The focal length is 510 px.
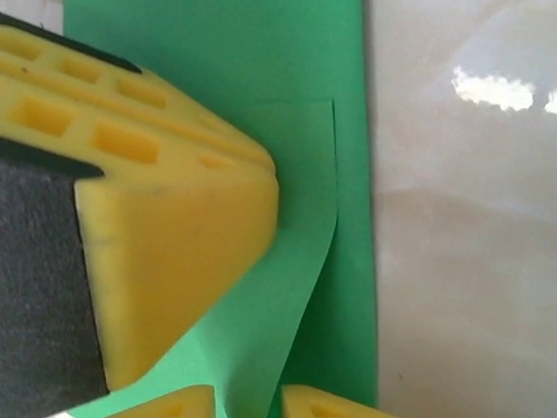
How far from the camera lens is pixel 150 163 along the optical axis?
0.239 feet

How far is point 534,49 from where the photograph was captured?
0.228 ft

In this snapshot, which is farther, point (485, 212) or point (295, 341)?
point (295, 341)

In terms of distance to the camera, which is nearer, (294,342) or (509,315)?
(509,315)

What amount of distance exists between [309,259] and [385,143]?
2.6 centimetres

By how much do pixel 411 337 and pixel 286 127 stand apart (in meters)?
0.04

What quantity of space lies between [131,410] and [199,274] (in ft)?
0.08

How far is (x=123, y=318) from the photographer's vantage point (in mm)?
63

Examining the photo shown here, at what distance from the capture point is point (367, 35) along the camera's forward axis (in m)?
0.08

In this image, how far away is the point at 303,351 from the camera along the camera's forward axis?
101 mm

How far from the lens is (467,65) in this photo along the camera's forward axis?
0.07 meters

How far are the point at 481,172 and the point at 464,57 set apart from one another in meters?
0.02

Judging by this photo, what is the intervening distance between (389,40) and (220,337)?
0.07m

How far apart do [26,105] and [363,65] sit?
5.2cm

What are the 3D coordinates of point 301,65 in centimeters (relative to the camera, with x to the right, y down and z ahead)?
(0.4, -2.6, 9.2)

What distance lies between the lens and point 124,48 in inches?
4.85

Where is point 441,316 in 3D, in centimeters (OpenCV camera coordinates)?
(2.6, 1.7, 8.3)

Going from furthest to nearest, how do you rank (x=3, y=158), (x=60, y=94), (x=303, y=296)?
(x=303, y=296)
(x=60, y=94)
(x=3, y=158)

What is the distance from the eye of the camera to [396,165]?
0.08m

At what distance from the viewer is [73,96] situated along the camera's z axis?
78 mm

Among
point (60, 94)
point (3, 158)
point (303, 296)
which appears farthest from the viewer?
point (303, 296)

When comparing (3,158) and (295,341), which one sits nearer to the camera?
(3,158)

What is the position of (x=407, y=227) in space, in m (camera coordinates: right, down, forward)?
(0.021, 0.003, 0.084)
